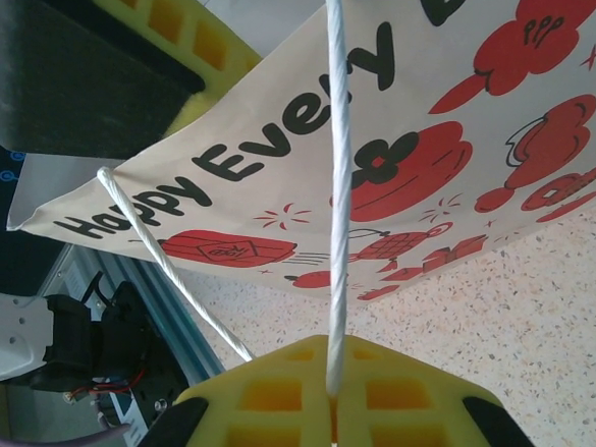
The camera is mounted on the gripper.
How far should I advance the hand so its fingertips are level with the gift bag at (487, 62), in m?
around 0.058 m
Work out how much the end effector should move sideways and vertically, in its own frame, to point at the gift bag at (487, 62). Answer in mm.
46 mm right; 58 mm up
